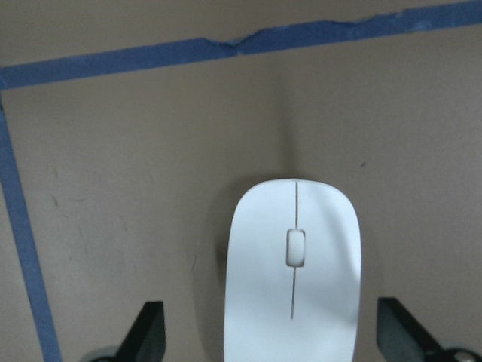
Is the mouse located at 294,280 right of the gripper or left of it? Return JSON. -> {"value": "right"}
